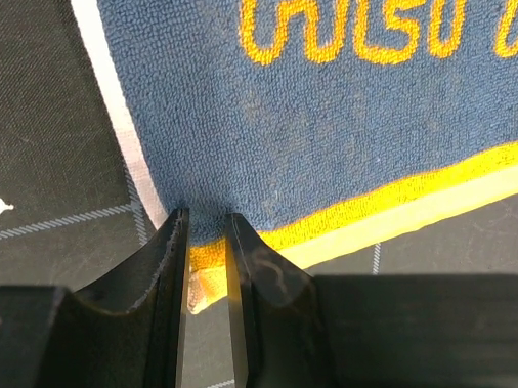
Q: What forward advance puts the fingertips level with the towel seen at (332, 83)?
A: About 3.1 cm.
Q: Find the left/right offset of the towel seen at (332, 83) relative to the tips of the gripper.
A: Right 4.4 cm.
